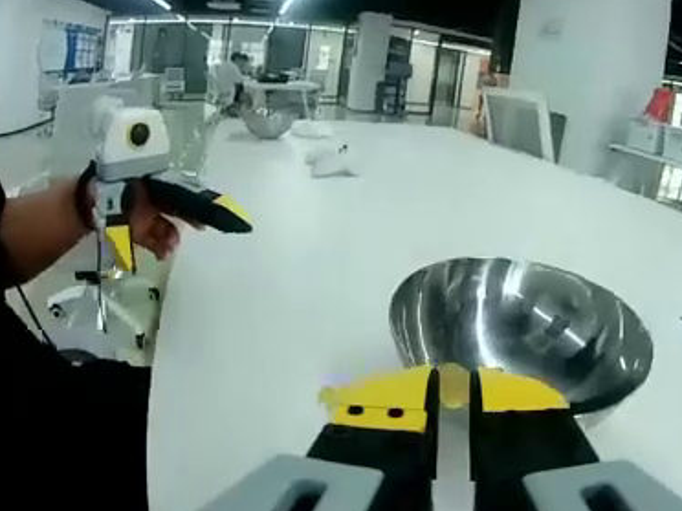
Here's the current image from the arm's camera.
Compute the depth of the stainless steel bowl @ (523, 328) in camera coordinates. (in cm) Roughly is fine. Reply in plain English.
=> Roughly 31 cm.
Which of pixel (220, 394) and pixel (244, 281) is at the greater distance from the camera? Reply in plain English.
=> That's pixel (244, 281).
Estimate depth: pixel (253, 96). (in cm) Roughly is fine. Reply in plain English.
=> Its depth is about 558 cm.
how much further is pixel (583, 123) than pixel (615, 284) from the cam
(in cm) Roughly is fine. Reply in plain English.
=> It's 197 cm farther away.
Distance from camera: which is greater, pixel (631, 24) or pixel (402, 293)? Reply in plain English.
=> I'd go with pixel (631, 24).
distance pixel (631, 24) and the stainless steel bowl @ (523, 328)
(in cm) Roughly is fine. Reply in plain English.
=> That's roughly 335 cm.
